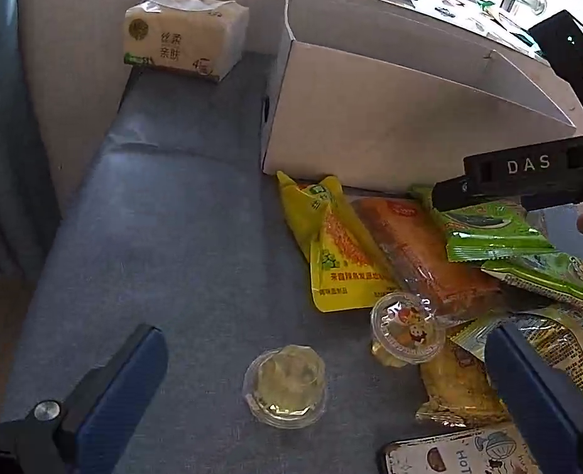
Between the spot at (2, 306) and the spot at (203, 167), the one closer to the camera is the spot at (203, 167).
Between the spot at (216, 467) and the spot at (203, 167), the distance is 23 cm.
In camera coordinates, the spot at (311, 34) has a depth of 42 cm.
